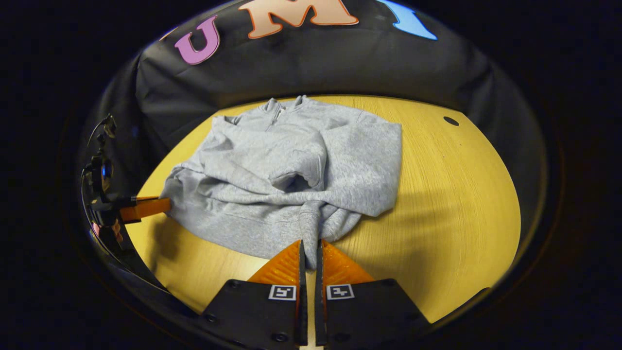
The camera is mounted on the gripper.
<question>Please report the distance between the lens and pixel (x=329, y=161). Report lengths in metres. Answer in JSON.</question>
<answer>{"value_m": 0.217}</answer>
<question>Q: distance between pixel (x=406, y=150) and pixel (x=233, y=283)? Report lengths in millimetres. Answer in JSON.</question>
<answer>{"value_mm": 315}</answer>
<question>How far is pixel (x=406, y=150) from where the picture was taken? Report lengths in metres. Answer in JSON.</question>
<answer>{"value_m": 0.247}</answer>
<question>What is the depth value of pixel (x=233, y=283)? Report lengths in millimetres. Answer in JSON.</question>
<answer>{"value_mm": 60}</answer>
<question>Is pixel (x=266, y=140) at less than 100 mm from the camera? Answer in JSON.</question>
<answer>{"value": false}</answer>
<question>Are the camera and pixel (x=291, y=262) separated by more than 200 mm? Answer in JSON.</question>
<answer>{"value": false}</answer>
